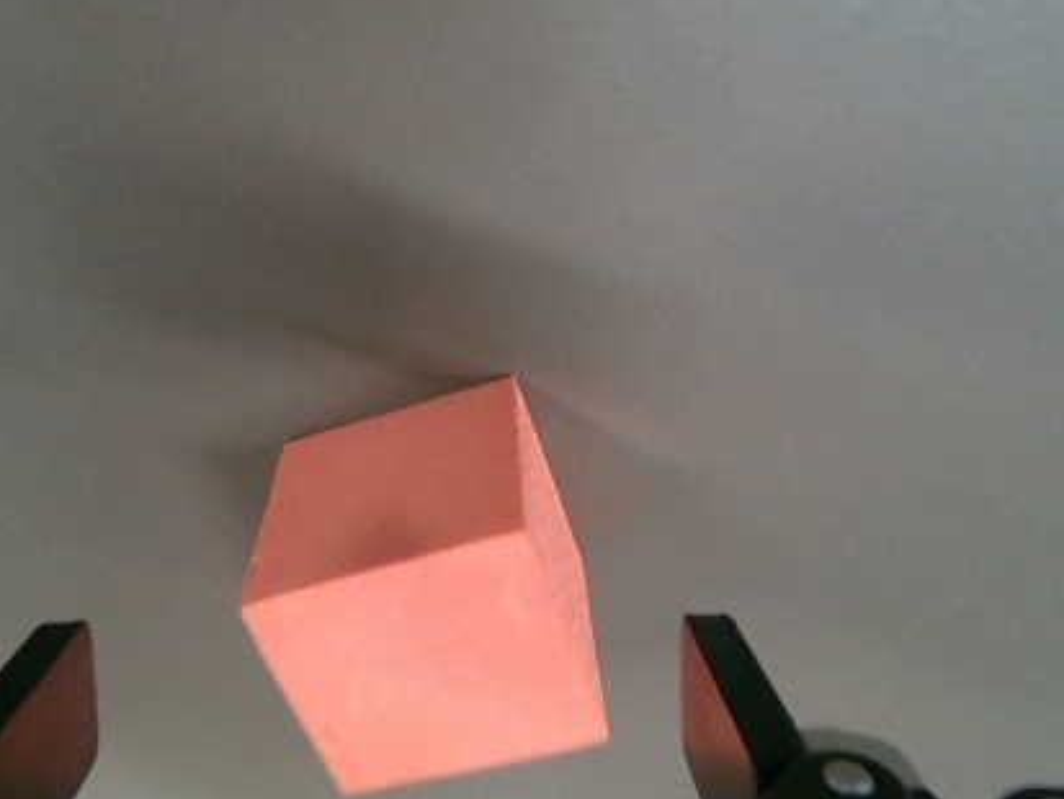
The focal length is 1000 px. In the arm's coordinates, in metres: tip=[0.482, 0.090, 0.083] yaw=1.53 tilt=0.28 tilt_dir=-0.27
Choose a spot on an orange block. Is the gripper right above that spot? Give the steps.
Orange block: pixel (426, 599)
Spot straight below the gripper: (428, 379)
Error right in the picture ≈ 0.004 m
Error up in the picture ≈ -0.018 m
Picture right, in the arm's axes = (cos(yaw), sin(yaw)) = (cos(1.53), sin(1.53)) = (0.041, 0.999)
Picture up, in the arm's axes = (-sin(yaw), cos(yaw)) = (-0.999, 0.041)
Move = error right · picture right + error up · picture up = 0.004 · (0.041, 0.999) + (-0.018) · (-0.999, 0.041) = (0.018, 0.003) m
Goal = tip + move = (0.482, 0.090) + (0.018, 0.003) = (0.500, 0.093) m
Distance to move = √(0.018² + 0.003²) = 0.018 m
Lined up (within 0.02 m)? 0.018 < 0.02, so yes
